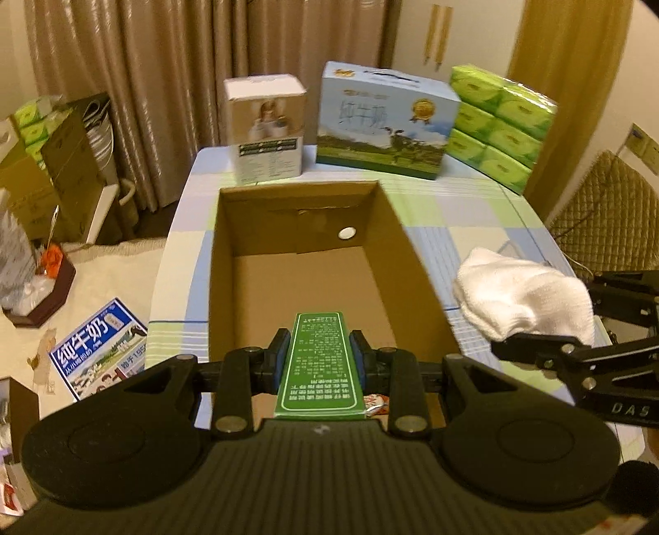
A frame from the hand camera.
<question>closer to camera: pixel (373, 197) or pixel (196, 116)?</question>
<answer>pixel (373, 197)</answer>
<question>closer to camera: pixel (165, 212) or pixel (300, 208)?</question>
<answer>pixel (300, 208)</answer>
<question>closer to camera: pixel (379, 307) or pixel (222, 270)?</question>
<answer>pixel (222, 270)</answer>
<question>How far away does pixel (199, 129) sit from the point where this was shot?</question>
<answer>138 cm</answer>
